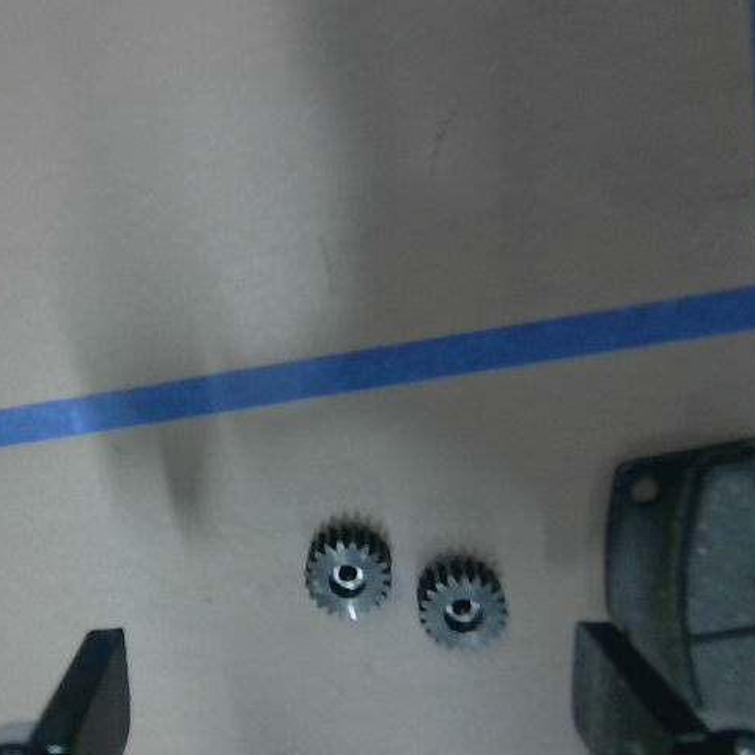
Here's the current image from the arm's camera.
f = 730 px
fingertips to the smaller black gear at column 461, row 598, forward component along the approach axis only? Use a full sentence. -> Along the gripper's pointing direction, the smaller black gear at column 461, row 598 lies ahead of the fingertips by 3.9 centimetres.
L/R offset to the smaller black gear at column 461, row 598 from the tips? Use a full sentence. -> The side-to-side move that centers the gripper on the smaller black gear at column 461, row 598 is 3.5 centimetres right.
